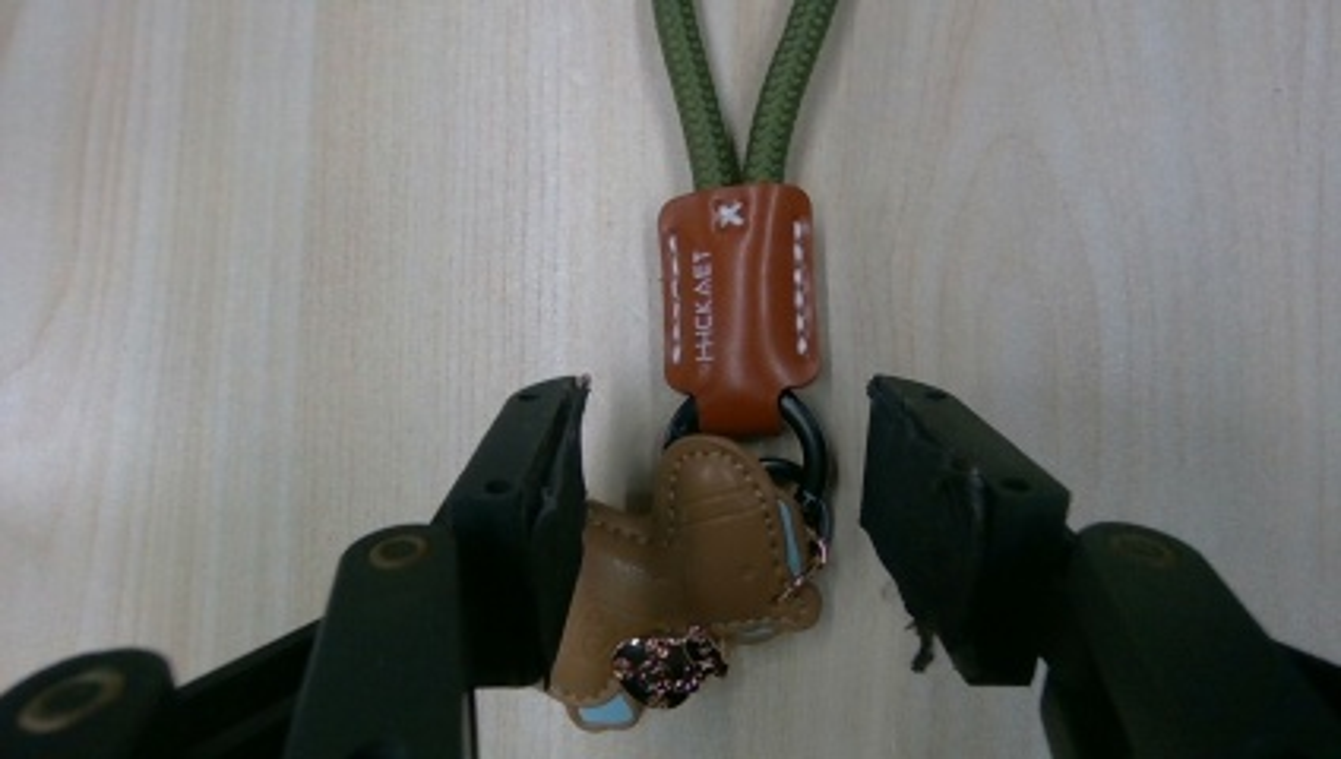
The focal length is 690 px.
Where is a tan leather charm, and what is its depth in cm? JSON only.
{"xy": [738, 238], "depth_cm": 10.8}
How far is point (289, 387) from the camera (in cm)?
13.0
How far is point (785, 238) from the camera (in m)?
0.108
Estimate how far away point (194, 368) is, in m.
0.132
